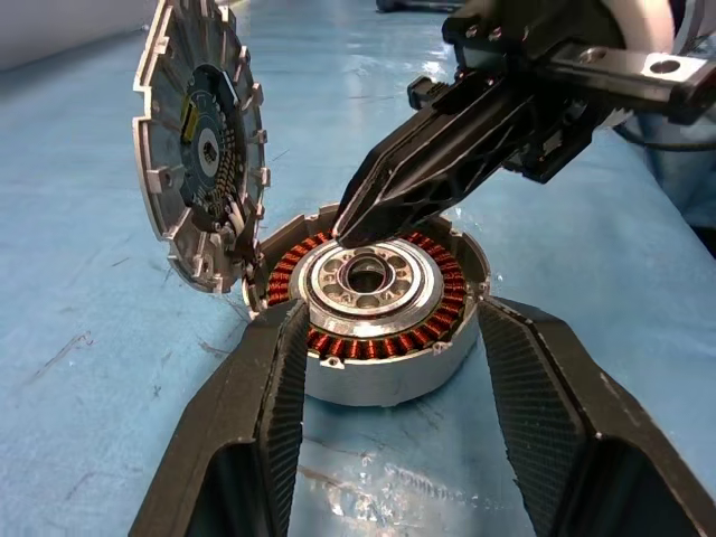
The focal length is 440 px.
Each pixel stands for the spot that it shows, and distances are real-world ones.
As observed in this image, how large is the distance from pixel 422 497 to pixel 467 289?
0.08 meters

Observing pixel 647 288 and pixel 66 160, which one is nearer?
pixel 647 288

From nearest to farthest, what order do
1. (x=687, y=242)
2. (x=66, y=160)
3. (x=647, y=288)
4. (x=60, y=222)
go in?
(x=647, y=288)
(x=687, y=242)
(x=60, y=222)
(x=66, y=160)

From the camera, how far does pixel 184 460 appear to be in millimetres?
61

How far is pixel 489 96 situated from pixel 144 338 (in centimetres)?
16.3

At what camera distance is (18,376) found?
0.563 ft

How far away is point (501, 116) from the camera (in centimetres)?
13.0

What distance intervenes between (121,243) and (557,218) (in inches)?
9.59

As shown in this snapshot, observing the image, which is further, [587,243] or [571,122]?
[587,243]

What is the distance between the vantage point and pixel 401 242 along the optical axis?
7.59 inches

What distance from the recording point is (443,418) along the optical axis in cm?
15.6

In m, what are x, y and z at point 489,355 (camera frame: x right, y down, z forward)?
(0.034, 0.021, 0.113)

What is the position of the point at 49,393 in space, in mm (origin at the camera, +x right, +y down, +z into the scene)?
(-118, 46, 166)

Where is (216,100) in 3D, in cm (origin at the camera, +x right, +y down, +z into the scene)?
(-4.8, -5.9, 15.0)

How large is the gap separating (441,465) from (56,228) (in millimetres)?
243

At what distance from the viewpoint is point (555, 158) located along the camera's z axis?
0.15m

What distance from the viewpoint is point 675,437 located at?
0.15 m

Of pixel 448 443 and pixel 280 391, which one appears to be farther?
pixel 448 443

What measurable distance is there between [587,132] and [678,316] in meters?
0.10

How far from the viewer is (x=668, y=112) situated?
0.10 m

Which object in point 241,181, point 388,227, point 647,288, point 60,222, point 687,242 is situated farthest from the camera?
point 60,222

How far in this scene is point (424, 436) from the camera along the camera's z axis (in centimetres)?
15.1
